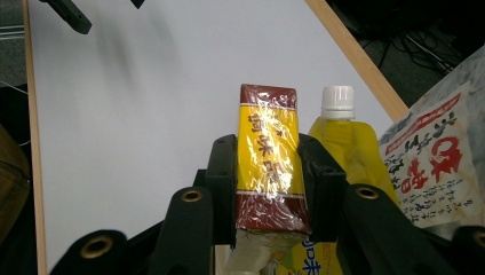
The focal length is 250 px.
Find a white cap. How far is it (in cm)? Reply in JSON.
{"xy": [338, 101], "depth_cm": 15.2}
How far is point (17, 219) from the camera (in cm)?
32.5
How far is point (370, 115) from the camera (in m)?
0.41
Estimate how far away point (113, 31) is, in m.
0.41
